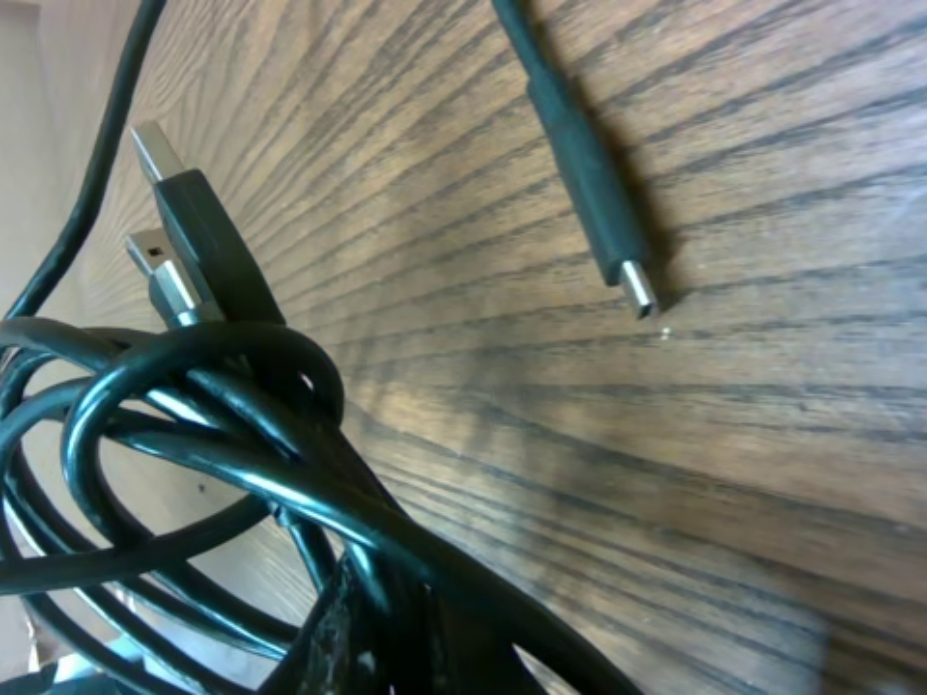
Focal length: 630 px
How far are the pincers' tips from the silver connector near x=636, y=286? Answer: 5.4 cm away.
